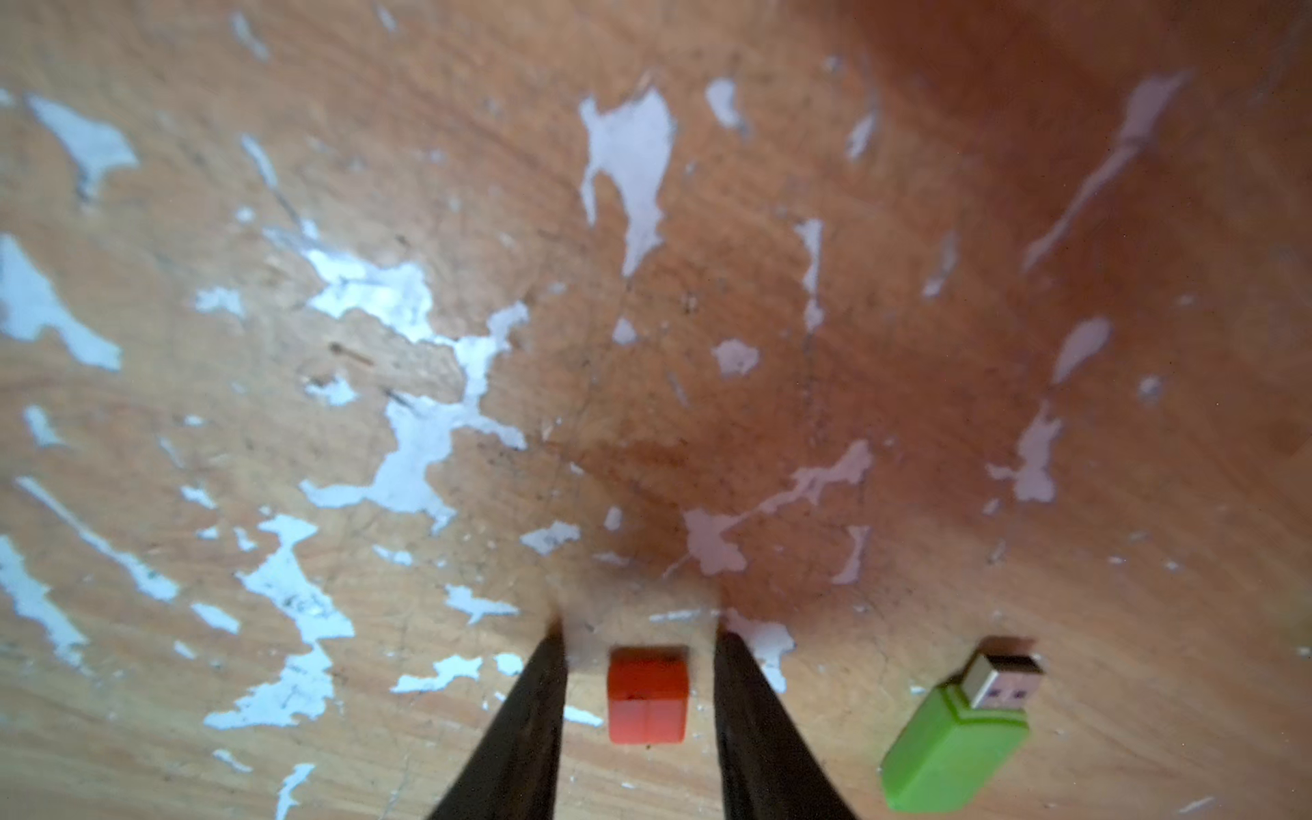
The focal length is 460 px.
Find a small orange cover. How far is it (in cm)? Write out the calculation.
Pixel: (649, 670)
Endpoints: (648, 647), (648, 743)
Span in the image = 743 − 647 = 96 px
Actual span ≈ 2.0 cm
Depth = focal length × actual span ÷ span in the image = 460 × 2.0 ÷ 96 = 9.6 cm
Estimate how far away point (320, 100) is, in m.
0.051
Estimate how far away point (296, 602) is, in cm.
8.8
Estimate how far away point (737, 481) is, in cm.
7.8
